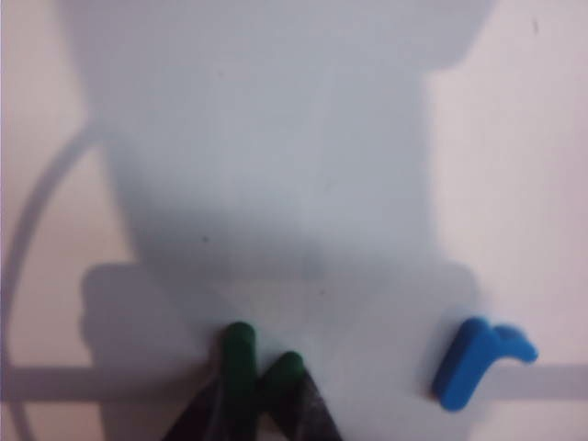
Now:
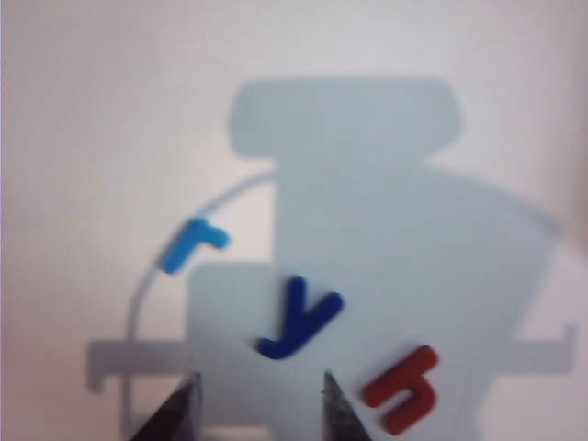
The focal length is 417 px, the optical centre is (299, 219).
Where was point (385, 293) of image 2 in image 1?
out of view
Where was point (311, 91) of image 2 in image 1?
out of view
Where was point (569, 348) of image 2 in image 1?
out of view
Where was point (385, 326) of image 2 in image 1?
out of view
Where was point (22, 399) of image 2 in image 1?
out of view
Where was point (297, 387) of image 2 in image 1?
out of view
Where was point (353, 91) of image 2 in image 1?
out of view
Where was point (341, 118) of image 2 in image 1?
out of view
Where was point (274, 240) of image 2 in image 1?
out of view
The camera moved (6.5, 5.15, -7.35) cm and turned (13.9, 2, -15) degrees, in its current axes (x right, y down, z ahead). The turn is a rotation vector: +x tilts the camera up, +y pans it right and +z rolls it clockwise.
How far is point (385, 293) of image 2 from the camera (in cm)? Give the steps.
Same point in image 1: out of view, so can't triangulate
Depth by eye ≈ 15.9 cm
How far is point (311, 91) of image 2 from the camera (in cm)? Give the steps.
Same point in image 1: out of view, so can't triangulate
Depth by eye ≈ 15.3 cm
